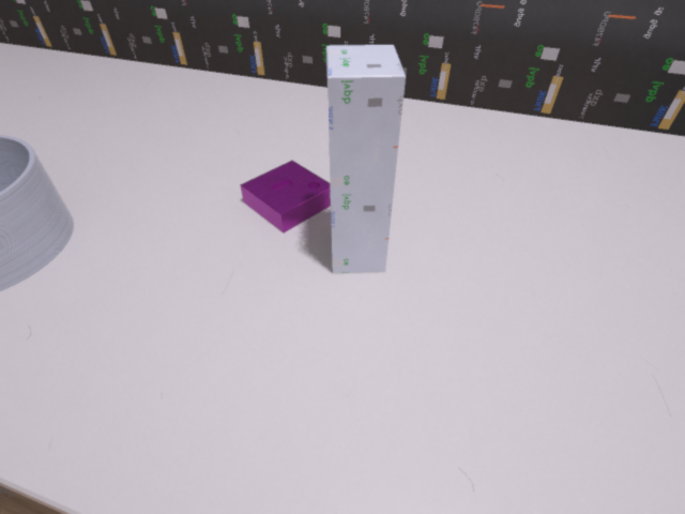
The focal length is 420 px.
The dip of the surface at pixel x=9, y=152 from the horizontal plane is 90°.
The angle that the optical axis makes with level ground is 44°.
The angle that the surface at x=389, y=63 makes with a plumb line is 90°.
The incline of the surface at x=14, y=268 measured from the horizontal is 90°.
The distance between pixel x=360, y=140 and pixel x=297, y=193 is 6 inches.
